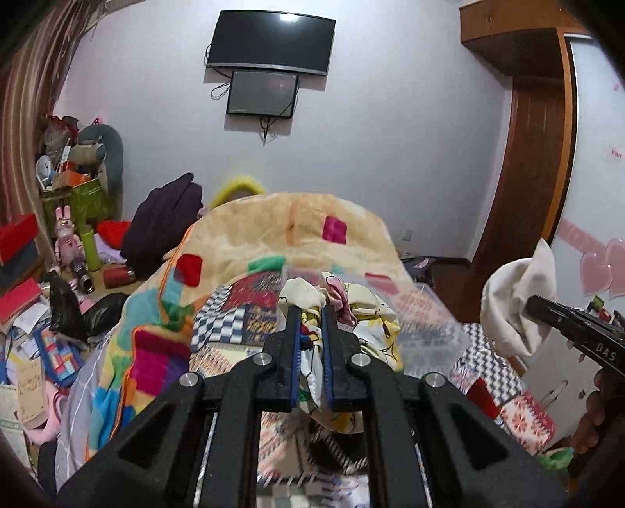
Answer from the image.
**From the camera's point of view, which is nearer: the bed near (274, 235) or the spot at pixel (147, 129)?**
the bed near (274, 235)

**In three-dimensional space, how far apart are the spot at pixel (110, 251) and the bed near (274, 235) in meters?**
0.70 m

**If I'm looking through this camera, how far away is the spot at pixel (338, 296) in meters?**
0.13 m

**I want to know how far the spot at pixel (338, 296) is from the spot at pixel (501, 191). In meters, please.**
2.31 m

